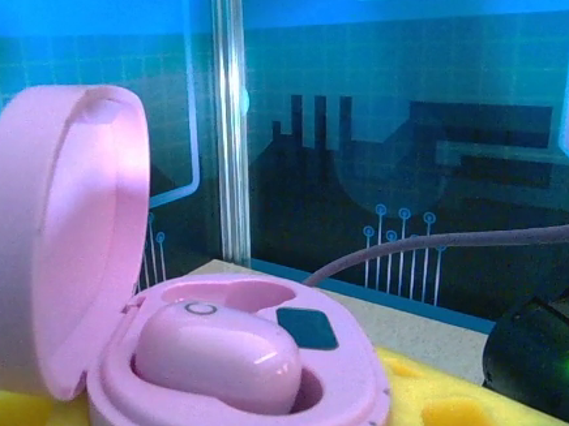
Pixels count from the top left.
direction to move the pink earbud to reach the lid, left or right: left
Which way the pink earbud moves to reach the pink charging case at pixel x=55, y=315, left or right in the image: left.
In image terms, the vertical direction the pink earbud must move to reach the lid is up.
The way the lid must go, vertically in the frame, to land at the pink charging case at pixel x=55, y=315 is down.
